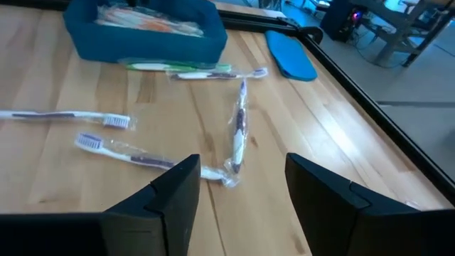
Q1. By how much should the gripper move forward to bring its tips level with the toothbrush located at (116, 121)? In centimeters, please. Reply in plain English.
A1. Ignoring sideways offset, the toothbrush located at (116, 121) is ahead of the fingertips along the approach axis by 18.3cm.

Q2. Which way is the toothbrush located at (116, 121), left or right of the gripper jaws? Reply in plain English.
A2. Measured against the claw, the toothbrush located at (116, 121) lies left.

